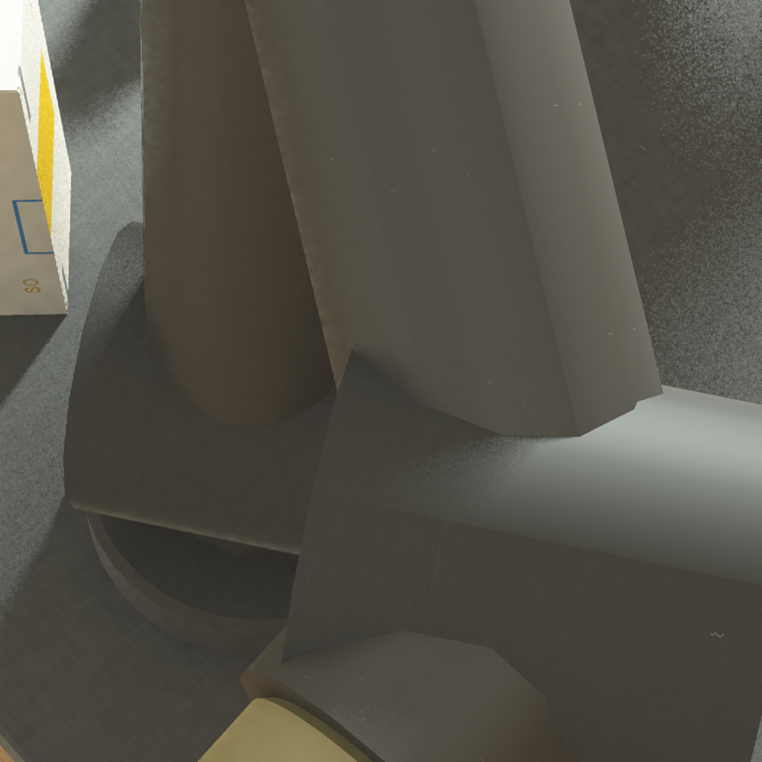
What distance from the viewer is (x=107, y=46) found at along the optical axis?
3.852ft

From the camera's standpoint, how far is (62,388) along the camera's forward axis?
1109mm

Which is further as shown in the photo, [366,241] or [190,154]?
[190,154]

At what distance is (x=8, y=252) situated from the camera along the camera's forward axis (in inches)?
42.23

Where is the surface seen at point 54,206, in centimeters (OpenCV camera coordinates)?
(-12.4, -6.6, 107.8)

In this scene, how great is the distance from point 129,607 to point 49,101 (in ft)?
0.633

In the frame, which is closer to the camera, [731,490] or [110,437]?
[731,490]

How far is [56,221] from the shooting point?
1.083 m

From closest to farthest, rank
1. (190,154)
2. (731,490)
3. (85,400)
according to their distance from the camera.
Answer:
1. (731,490)
2. (190,154)
3. (85,400)

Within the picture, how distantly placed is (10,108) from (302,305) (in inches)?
5.46

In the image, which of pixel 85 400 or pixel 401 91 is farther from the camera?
pixel 85 400

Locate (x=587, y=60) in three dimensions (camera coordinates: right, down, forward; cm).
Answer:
(8.5, -13.2, 117.2)

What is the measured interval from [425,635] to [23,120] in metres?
0.375

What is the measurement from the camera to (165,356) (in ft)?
3.126

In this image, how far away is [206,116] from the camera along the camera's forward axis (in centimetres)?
84.5

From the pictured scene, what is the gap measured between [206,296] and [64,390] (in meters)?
0.212

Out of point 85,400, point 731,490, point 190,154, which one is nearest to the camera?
point 731,490

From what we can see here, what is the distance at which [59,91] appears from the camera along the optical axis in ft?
3.821

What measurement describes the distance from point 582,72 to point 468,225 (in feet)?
0.181

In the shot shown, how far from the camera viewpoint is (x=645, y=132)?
1158mm

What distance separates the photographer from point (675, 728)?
0.665 meters

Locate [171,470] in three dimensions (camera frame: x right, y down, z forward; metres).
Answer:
(-0.072, 0.031, 0.969)

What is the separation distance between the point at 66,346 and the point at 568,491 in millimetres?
483
